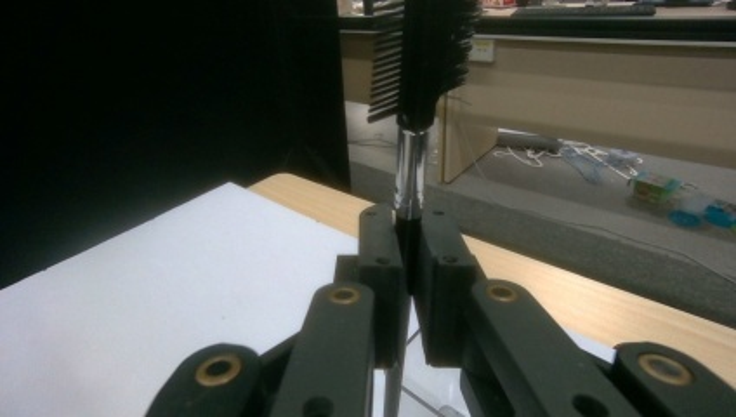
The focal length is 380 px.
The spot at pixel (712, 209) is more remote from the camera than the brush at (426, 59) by one hundred forty-one centimetres.
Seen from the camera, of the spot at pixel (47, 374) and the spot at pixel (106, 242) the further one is the spot at pixel (106, 242).
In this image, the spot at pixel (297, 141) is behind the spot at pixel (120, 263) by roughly ninety-eight centimetres.
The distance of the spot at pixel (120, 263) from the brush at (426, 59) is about forty-seven centimetres.
